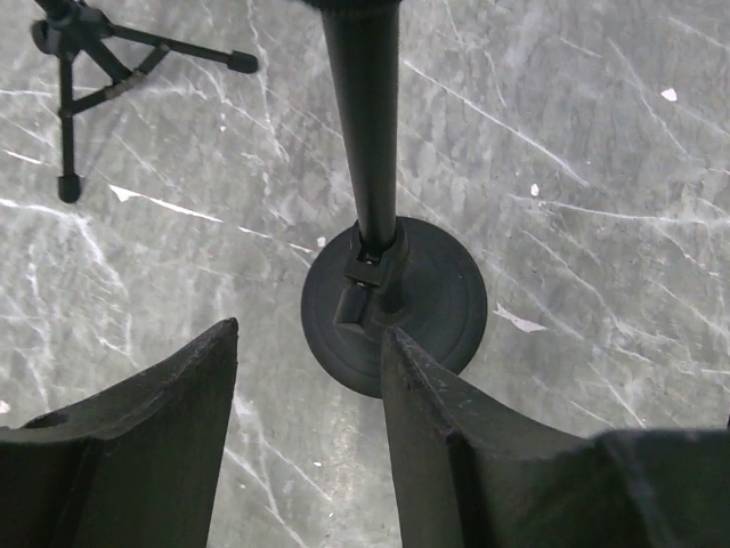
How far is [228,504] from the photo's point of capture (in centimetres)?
30.0

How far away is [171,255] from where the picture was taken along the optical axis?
13.65 inches

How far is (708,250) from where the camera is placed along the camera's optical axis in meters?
0.305

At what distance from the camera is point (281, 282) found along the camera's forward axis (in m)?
0.332

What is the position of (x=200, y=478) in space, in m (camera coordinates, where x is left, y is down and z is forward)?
(0.037, 0.046, 0.107)

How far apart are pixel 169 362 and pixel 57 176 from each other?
1.154 feet

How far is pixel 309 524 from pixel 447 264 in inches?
7.02

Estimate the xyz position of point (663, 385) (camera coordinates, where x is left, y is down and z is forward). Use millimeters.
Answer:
(-169, 63, 290)

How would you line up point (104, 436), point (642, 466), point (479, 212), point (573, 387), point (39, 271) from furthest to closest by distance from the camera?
point (39, 271)
point (479, 212)
point (573, 387)
point (104, 436)
point (642, 466)

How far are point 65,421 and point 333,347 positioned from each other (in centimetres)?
23.8

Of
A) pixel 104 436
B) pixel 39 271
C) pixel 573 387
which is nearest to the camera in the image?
pixel 104 436

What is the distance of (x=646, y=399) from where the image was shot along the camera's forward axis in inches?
11.38

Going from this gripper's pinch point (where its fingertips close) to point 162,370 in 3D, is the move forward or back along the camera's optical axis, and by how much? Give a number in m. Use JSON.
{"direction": "back", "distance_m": 0.049}

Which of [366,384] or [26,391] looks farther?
[26,391]

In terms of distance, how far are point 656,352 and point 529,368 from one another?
0.071 meters

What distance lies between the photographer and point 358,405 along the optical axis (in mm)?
306

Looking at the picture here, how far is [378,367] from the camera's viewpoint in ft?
0.984

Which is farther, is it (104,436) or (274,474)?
(274,474)

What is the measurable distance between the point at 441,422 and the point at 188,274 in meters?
0.297

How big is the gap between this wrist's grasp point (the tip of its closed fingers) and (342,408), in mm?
172

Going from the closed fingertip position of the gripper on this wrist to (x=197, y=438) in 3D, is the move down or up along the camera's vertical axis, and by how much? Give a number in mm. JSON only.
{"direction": "down", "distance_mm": 18}

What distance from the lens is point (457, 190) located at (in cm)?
33.3

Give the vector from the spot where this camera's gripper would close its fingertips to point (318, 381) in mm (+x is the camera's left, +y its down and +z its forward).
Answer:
(13, 50, 164)

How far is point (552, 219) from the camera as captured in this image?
0.320 metres

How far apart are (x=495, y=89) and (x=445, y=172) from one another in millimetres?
70

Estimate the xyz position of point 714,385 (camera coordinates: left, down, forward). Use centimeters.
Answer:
(-19.5, 6.2, 28.7)

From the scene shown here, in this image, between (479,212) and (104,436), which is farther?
(479,212)
